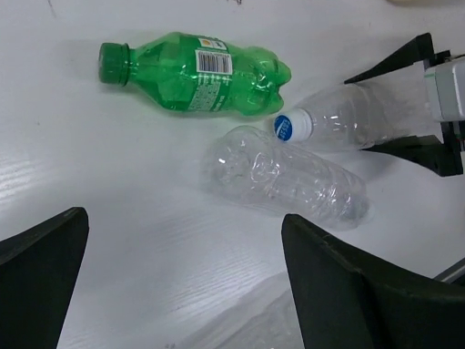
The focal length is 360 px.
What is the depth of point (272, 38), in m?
0.38
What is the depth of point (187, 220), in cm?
32.0
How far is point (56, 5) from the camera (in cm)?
28.2
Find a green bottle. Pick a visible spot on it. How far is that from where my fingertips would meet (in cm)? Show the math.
Where the fingertips would meet: pixel (182, 217), depth ≈ 14.9 cm
Green bottle: pixel (193, 75), depth ≈ 26.8 cm
Ahead = object depth - fingertip depth = 26.8 - 14.9 = 11.9 cm
Right of the fingertips ≈ 0.3 cm
Down from the fingertips ≈ -9.3 cm
Total distance = √(ahead² + right² + down²) = √(11.9² + 0.3² + (-9.3)²) = 15.1 cm
